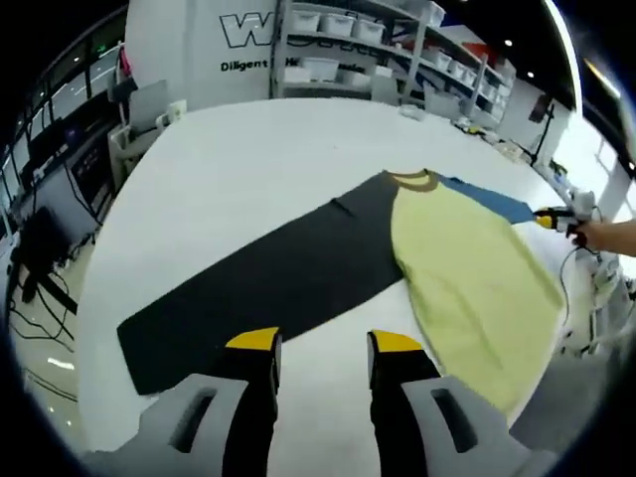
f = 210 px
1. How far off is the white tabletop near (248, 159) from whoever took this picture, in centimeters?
~37.1 cm.
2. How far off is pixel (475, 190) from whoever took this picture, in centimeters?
~40.9 cm.
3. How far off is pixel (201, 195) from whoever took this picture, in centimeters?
~28.9 cm.
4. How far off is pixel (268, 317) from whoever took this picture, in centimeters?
~18.1 cm.
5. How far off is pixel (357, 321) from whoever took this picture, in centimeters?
~19.0 cm.
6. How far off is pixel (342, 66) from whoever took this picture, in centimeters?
~202.1 cm.
